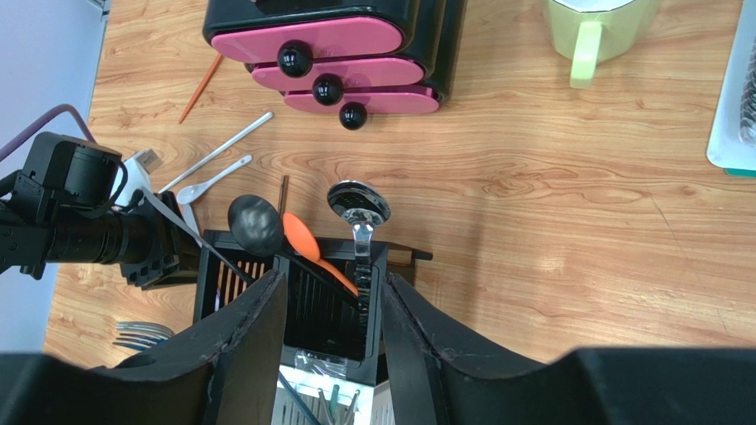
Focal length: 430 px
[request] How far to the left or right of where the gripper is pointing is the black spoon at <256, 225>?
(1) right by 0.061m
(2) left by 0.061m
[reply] (2) left by 0.061m
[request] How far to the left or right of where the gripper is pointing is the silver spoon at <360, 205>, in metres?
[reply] right by 0.018m
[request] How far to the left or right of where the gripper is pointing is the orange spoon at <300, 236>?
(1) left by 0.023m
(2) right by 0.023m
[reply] (1) left by 0.023m
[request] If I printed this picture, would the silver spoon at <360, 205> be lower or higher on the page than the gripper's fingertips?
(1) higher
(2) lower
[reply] (1) higher
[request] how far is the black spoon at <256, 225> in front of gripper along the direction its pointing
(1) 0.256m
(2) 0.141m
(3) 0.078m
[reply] (2) 0.141m
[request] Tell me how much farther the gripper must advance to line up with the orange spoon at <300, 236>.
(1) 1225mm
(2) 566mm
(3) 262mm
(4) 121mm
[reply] (4) 121mm
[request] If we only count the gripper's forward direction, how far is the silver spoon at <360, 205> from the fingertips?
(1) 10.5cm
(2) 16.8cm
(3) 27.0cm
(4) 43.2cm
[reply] (1) 10.5cm
